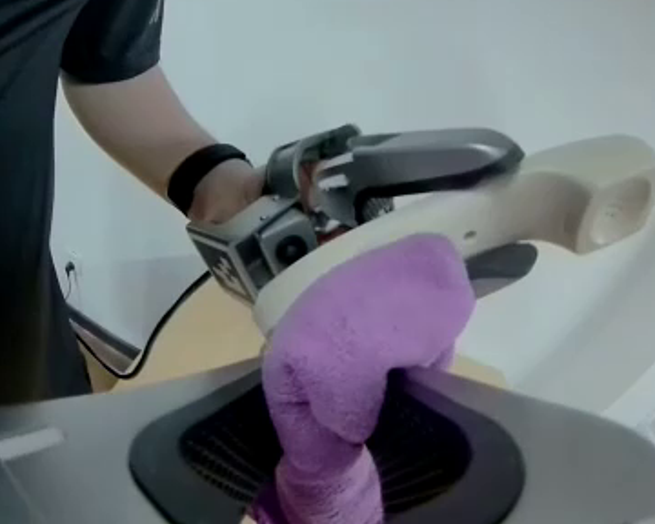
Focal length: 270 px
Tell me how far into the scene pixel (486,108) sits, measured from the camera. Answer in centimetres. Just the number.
51.8

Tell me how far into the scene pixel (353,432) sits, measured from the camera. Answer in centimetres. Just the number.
8.8

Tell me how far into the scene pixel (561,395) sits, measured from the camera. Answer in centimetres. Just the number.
83.4

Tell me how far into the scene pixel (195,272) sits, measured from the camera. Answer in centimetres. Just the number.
77.2

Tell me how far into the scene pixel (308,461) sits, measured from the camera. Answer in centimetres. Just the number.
9.2

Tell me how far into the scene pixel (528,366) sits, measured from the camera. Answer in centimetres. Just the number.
89.4

